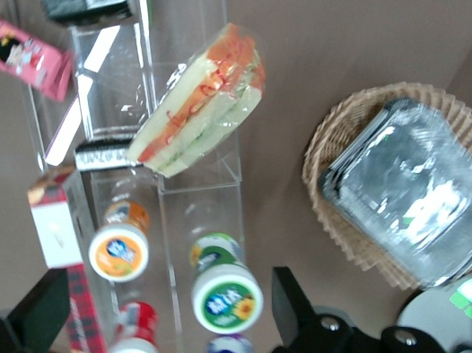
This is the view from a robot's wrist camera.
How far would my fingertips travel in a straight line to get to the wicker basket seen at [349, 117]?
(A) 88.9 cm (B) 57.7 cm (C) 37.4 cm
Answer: (C) 37.4 cm
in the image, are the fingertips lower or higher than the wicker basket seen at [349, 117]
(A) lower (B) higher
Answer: (A) lower
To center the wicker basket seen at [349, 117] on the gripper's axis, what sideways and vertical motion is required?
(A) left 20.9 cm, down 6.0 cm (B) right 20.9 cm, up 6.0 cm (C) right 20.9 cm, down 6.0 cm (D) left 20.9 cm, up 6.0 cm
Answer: (B) right 20.9 cm, up 6.0 cm
